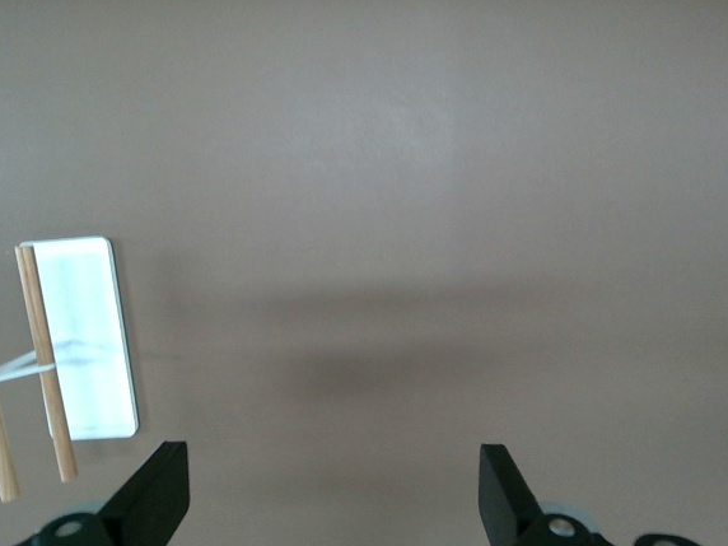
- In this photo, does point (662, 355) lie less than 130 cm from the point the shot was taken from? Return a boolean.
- true
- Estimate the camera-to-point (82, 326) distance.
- From the viewpoint of this photo, point (82, 326) is 57.9 cm away.
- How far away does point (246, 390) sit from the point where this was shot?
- Point (246, 390) is at a depth of 58.6 cm.
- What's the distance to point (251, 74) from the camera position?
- From where the picture was taken, point (251, 74) is about 52.9 cm away.
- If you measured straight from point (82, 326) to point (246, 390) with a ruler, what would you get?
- The actual distance between point (82, 326) and point (246, 390) is close to 20.7 cm.
